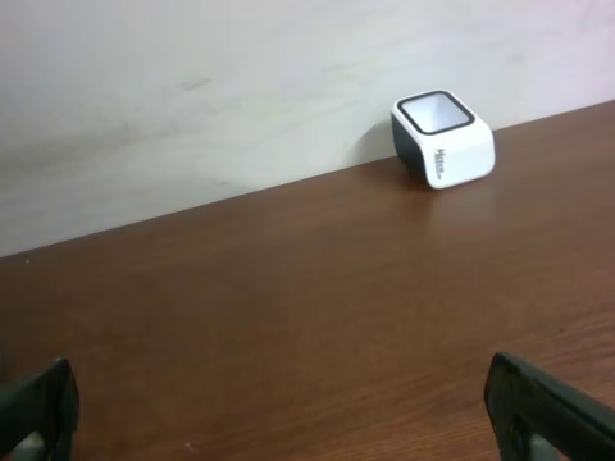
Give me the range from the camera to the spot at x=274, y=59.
21.8 inches
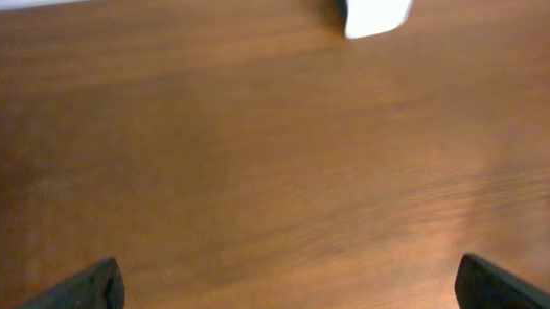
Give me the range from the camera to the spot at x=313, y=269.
14.4 inches
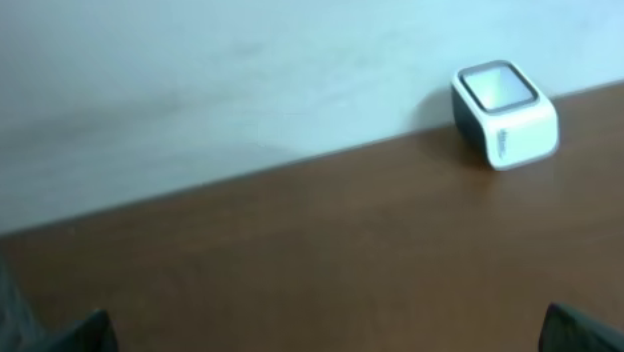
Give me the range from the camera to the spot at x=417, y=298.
15.1 inches
